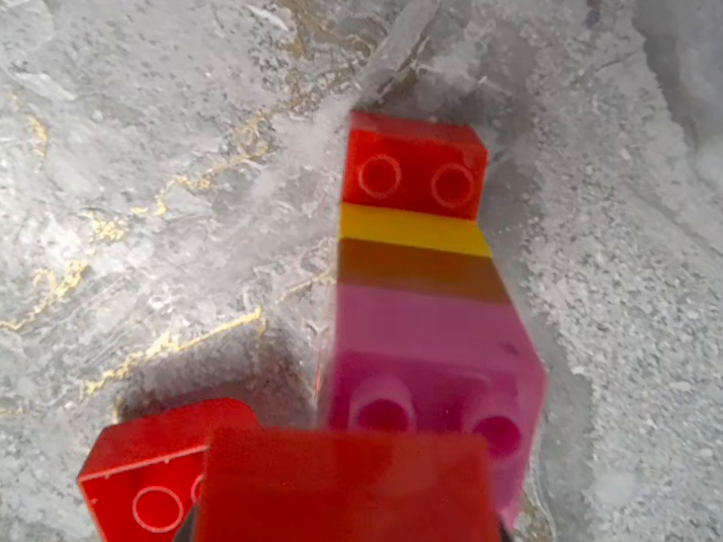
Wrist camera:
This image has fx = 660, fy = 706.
The surface at x=711, y=495 is farther from the camera than the surface at x=515, y=198 by 1.5 inches.
The surface at x=496, y=55 has a depth from the camera of 6.2 inches.
The distance between the camera and the surface at x=522, y=6 comes out to 6.0 inches.
Between the surface at x=711, y=495 and the surface at x=522, y=6, the distance is 5.8 inches.
The camera sees the surface at x=254, y=94 at a depth of 6.3 inches.
The surface at x=166, y=113 lies at roughly 6.3 inches from the camera.
From the viewpoint of this photo, the surface at x=274, y=122 is 6.4 inches away.
